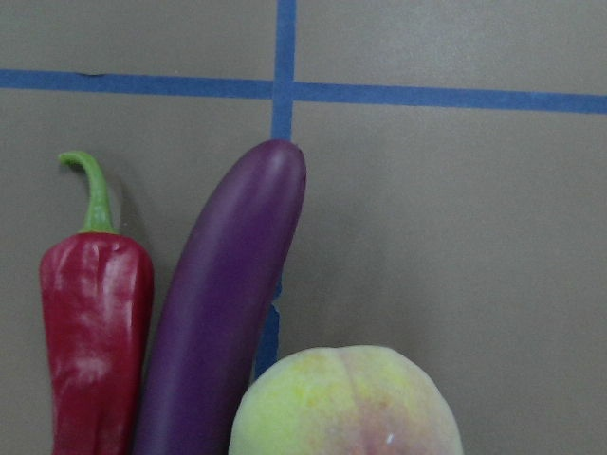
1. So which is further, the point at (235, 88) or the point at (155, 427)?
the point at (235, 88)
